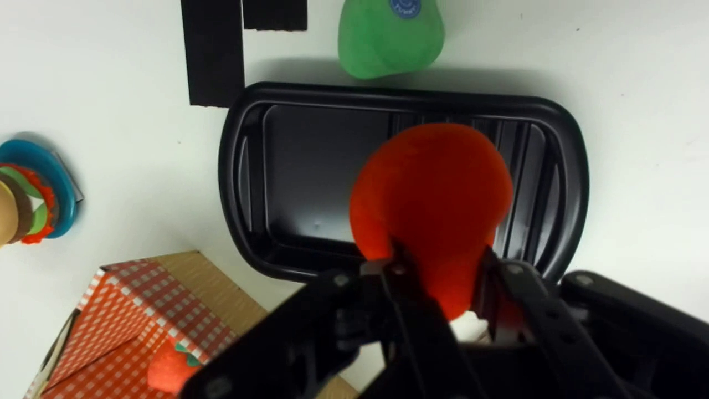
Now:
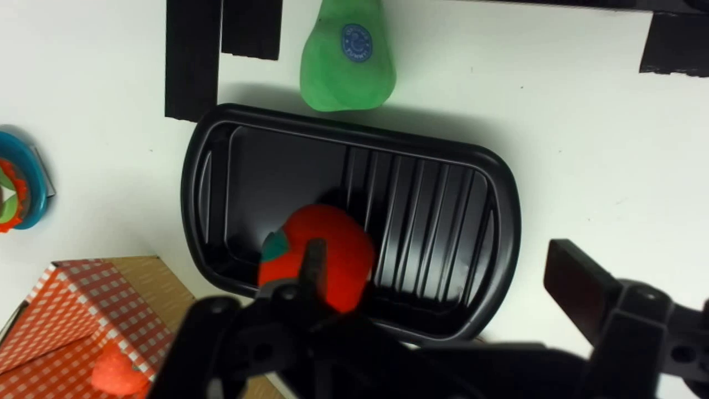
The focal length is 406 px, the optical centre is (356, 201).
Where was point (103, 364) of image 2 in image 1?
[158, 364]
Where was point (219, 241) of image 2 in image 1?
[262, 229]
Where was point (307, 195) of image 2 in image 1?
[350, 171]
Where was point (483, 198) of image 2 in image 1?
[541, 153]
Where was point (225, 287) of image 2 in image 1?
[275, 275]
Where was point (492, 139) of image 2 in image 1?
[549, 89]
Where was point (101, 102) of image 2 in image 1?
[120, 97]
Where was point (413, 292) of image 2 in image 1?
hidden
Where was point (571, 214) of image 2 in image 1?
[637, 161]
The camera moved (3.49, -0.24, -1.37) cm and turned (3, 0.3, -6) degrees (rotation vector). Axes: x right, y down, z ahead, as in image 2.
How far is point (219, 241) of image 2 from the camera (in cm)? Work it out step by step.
In image 1: (262, 229)
Lens distortion: small
With the camera's turn undone = (262, 229) rotated by (-3, -0.3, 6) degrees = (256, 240)
Disparity in x = 256 − 219 = 37 px
Pixels from centre = 256 − 356 = -100 px
Depth = (focal length × move right − pixels from centre × move ahead) ÷ disparity = (406 × 3.49 − (-100) × (-1.37)) ÷ 37 = (1416.94 − 137) ÷ 37 = 1279.94 ÷ 37 = 34.6 cm
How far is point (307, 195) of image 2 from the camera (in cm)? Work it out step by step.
In image 1: (350, 171)
Lens distortion: small
With the camera's turn undone = (350, 171) rotated by (-3, -0.3, 6) degrees = (350, 192)
Disparity in x = 350 − 307 = 43 px
Pixels from centre = 350 − 356 = -6 px
Depth = (focal length × move right − pixels from centre × move ahead) ÷ disparity = (406 × 3.49 − (-6) × (-1.37)) ÷ 43 = (1416.94 − 8.22) ÷ 43 = 1408.72 ÷ 43 = 32.8 cm
